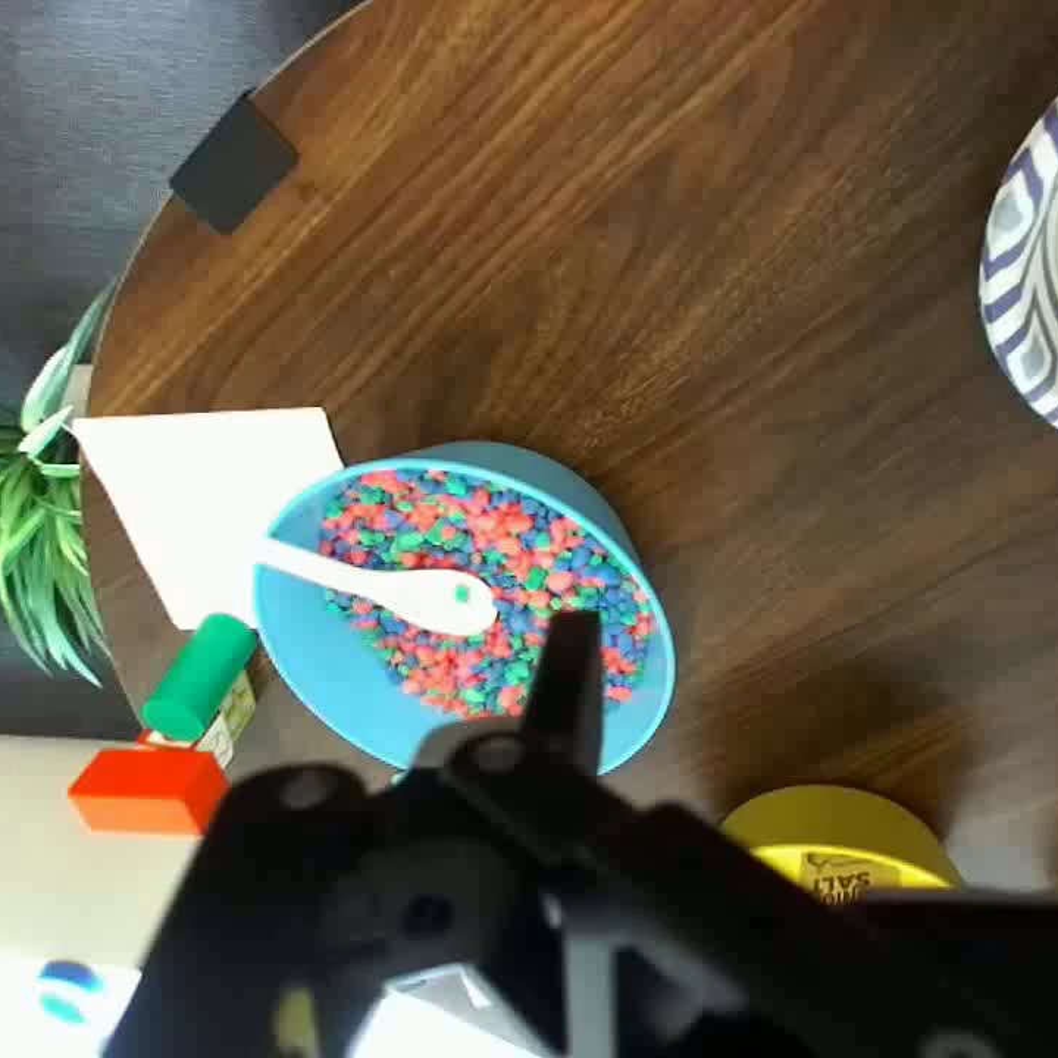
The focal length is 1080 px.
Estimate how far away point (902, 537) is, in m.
0.458
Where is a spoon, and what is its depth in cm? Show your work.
Position in the image: (440, 600)
Edge pixels: (288, 574), (495, 610)
Size in the image = √((495 - 288)² + (610 - 574)²) = 210 px
Actual size ≈ 8.5 cm
Depth = focal length · actual size / size in the image = 1080 · 8.5 / 210 = 43.7 cm
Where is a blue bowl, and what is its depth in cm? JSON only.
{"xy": [329, 666], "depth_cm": 47.8}
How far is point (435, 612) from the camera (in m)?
0.468
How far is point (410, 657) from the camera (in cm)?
49.1
